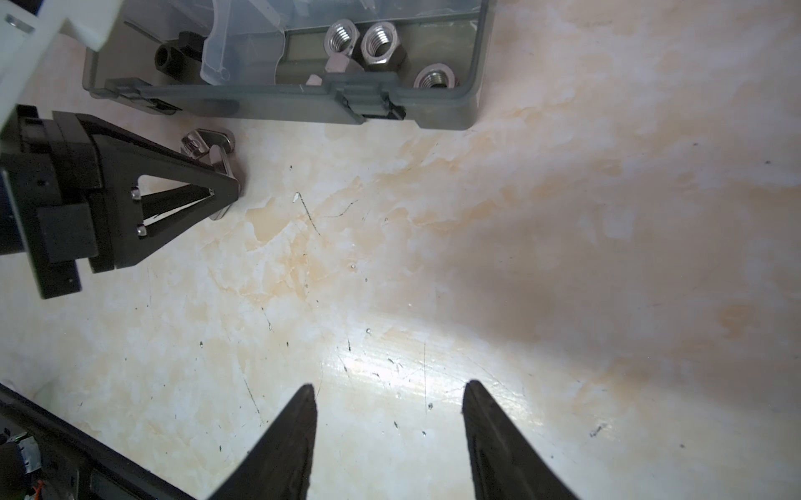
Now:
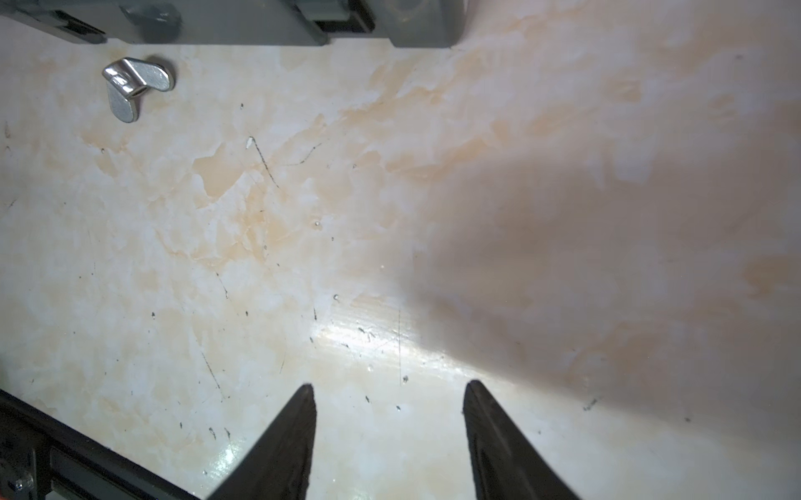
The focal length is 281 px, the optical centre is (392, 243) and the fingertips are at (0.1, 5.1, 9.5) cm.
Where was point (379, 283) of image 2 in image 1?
[406, 319]
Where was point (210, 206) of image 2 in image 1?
[259, 249]
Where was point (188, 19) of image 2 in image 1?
[251, 102]
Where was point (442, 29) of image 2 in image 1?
[459, 121]
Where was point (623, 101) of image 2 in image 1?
[607, 174]
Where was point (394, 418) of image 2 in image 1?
[420, 442]
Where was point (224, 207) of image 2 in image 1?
[271, 250]
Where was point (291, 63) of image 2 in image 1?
[334, 135]
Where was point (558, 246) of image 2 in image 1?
[560, 291]
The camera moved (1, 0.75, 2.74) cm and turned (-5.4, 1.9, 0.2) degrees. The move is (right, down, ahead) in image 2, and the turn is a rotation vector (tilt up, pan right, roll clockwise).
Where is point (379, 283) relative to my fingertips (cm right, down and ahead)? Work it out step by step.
In image 1: (406, 319)
Lens distortion: small
Corrected for the turn = (406, 319) rotated by (5.4, -1.9, -0.2) degrees = (397, 291)
Shift in x = 397 - 379 = 18 px
Pixels from centre = 397 - 392 = 5 px
Depth = (focal length × move right - pixels from centre × move ahead) / shift = (281 × 1 - 5 × 2.74) / 18 = (281 - 13.7) / 18 = 267.3 / 18 = 14.9 cm
Right of the camera = (x - centre x) × depth / focal length = (379 - 392) × 14.9 / 281 = -0.7 cm
Down from the camera = (y - centre y) × depth / focal length = (283 - 243) × 14.9 / 281 = 2.1 cm
Offset = (right, down, depth) - fingertips = (-0.7, 2.1, 14.9) - (0.1, 5.1, 9.5) = (-0.8, -3.0, 5.4) cm
Is that point where the fingertips would close? no
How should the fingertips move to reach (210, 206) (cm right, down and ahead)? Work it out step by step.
In image 1: (259, 249)
Lens distortion: small
Corrected for the turn = (259, 249) rotated by (5.4, -1.9, -0.2) degrees = (247, 223)
Shift in x = 247 - 210 = 37 px
Pixels from centre = 247 - 392 = -145 px
Depth = (focal length × move right - pixels from centre × move ahead) / shift = (281 × 1 - (-145) × 2.74) / 37 = (281 - (-397.3)) / 37 = 678.3 / 37 = 18.3 cm
Right of the camera = (x - centre x) × depth / focal length = (210 - 392) × 18.3 / 281 = -11.9 cm
Down from the camera = (y - centre y) × depth / focal length = (206 - 243) × 18.3 / 281 = -2.4 cm
Offset = (right, down, depth) - fingertips = (-11.9, -2.4, 18.3) - (0.1, 5.1, 9.5) = (-12.0, -7.5, 8.8) cm
Is that point where the fingertips would close? no
